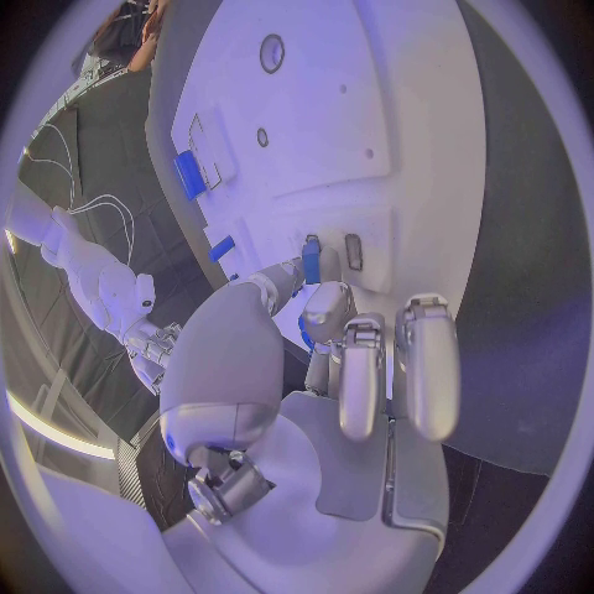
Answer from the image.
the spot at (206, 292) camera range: 116.6 centimetres.
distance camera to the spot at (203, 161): 15.2 centimetres.
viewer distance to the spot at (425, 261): 8.5 centimetres.
